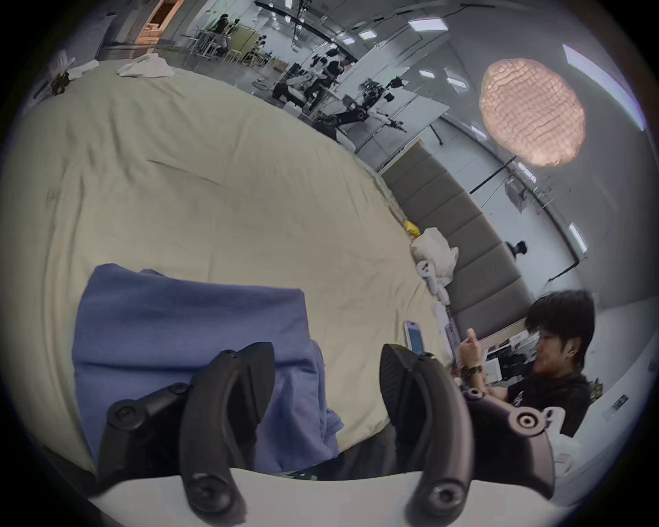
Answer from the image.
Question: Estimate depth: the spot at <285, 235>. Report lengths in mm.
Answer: Roughly 291 mm.

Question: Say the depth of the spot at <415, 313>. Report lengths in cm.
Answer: 46.1 cm from the camera.

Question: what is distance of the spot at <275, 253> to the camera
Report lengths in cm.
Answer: Looks like 25.9 cm.

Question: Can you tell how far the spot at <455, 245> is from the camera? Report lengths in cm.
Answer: The depth is 75.7 cm.

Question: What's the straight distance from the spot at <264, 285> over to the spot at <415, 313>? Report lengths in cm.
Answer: Best guess: 39.5 cm.

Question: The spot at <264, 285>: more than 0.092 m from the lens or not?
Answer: Yes

